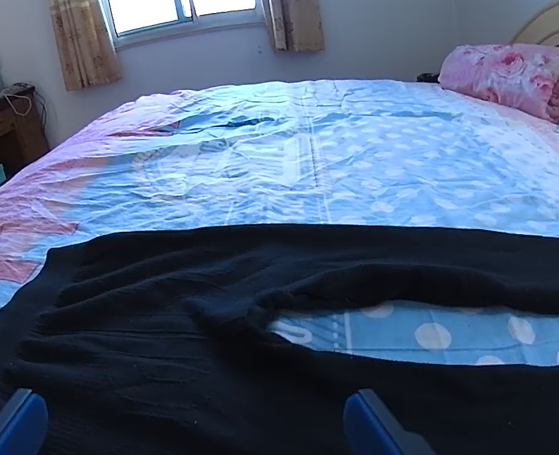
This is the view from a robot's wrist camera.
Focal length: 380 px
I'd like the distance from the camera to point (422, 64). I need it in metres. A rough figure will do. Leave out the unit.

2.23

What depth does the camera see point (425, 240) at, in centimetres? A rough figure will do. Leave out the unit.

40

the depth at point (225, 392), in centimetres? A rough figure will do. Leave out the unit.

23

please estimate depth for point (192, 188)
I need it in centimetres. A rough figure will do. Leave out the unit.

55

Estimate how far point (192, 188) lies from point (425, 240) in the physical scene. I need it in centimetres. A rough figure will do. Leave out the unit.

33

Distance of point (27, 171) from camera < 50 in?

Yes

